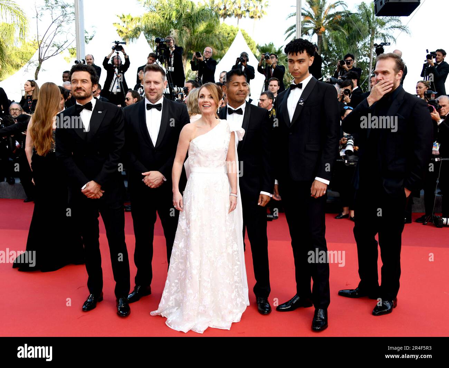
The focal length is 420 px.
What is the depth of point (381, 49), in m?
7.586
